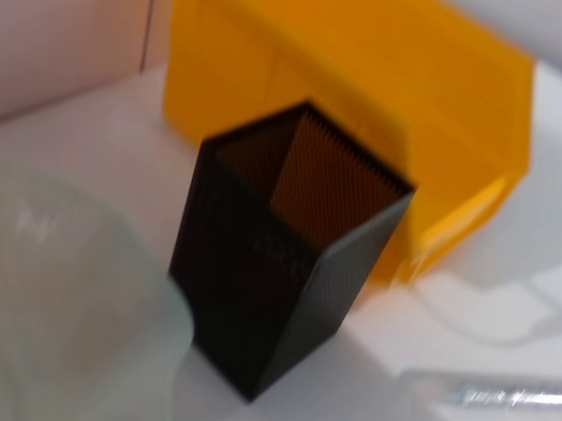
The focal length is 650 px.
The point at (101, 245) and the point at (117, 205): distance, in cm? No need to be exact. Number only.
8
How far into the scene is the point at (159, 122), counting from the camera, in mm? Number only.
449
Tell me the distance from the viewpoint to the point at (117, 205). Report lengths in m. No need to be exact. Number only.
0.38
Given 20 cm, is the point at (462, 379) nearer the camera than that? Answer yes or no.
No.
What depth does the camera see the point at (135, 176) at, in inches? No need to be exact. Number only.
16
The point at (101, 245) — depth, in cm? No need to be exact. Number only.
30
